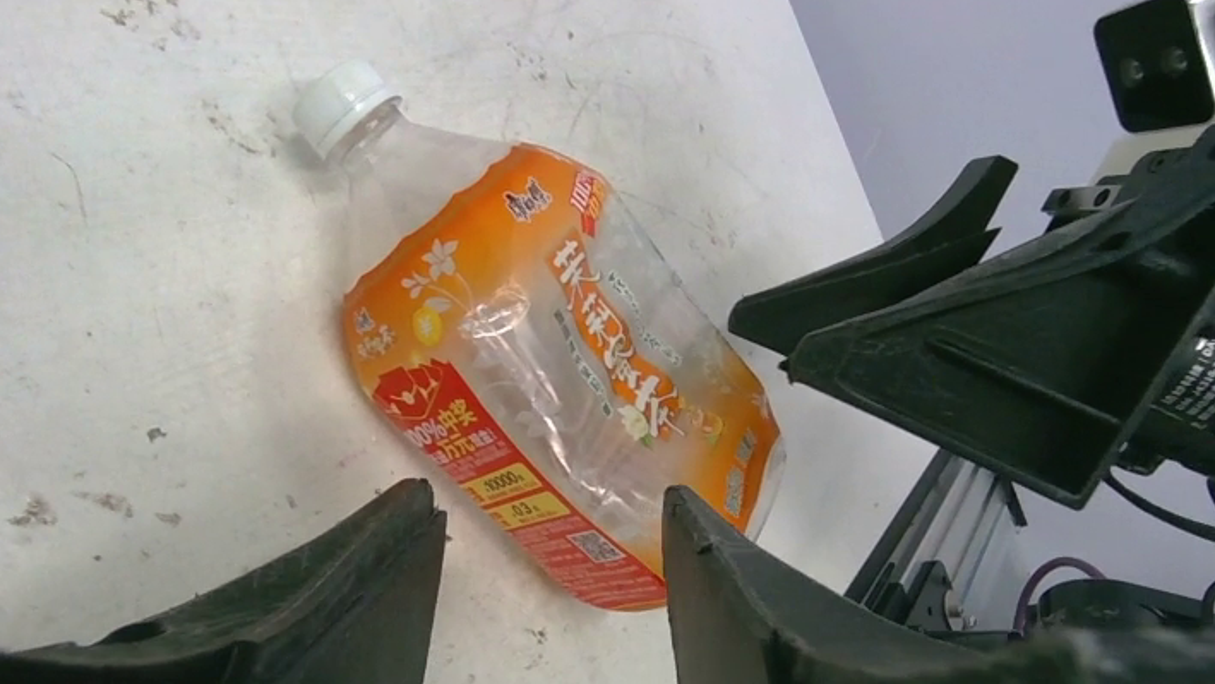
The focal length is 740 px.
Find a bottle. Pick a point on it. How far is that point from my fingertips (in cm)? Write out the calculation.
Where the fingertips would meet: at (546, 496), depth ≈ 14.9 cm
Bottle: at (547, 367), depth ≈ 21.0 cm
Ahead = object depth - fingertip depth = 21.0 - 14.9 = 6.1 cm
Right of the fingertips ≈ -0.2 cm
Down from the fingertips ≈ -2.9 cm
Straight-line distance = √(ahead² + right² + down²) = √(6.1² + (-0.2)² + (-2.9)²) = 6.8 cm
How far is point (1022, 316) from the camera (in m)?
0.190
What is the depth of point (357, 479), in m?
0.232
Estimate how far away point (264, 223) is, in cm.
23.0
